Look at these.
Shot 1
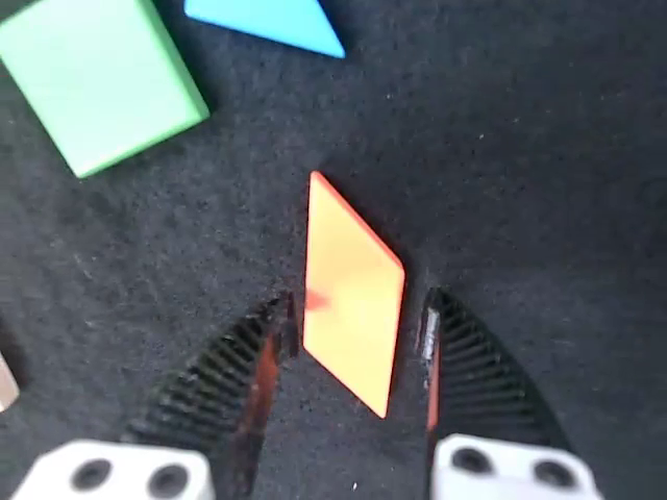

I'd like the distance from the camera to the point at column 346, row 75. 4.4 inches
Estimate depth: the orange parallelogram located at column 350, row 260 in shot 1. 4.9 inches
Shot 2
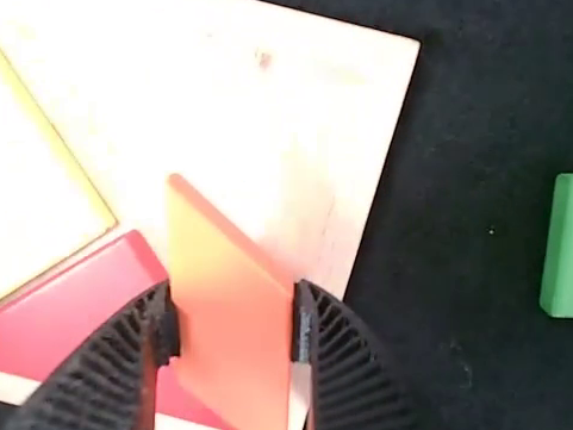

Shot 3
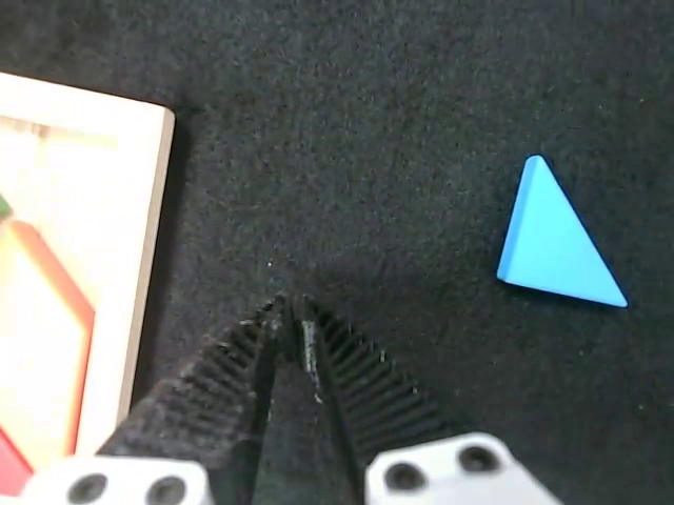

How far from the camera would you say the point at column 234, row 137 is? 5.2 inches
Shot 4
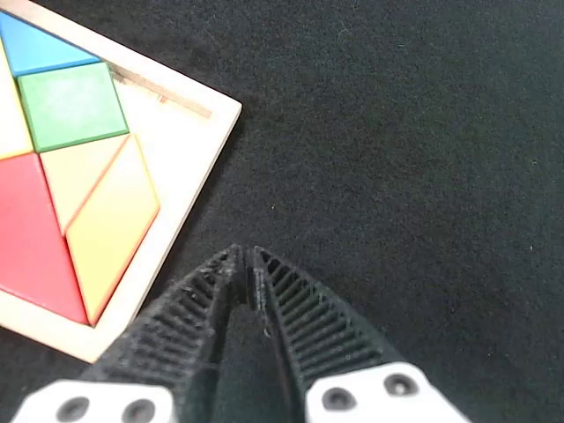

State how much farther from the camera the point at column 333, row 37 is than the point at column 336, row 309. 4.6 inches
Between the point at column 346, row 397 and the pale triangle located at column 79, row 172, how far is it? 5.3 inches
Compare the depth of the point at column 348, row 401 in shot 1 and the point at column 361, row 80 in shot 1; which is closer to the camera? the point at column 361, row 80 in shot 1
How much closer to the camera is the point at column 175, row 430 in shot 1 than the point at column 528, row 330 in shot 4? 4.0 inches
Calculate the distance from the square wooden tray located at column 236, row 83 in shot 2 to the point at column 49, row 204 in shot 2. 2.3 inches
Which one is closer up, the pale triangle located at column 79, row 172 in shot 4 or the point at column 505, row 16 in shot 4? the pale triangle located at column 79, row 172 in shot 4
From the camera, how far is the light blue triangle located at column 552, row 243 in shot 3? 5.0 inches
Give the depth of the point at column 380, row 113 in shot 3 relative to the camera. 5.2 inches
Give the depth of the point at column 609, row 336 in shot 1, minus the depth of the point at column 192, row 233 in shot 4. -1.3 inches
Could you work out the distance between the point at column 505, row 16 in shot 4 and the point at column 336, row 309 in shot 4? 9.9 inches
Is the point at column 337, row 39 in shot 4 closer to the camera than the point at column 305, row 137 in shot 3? no
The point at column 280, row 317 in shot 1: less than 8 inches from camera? yes
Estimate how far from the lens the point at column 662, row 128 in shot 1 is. 4.4 inches
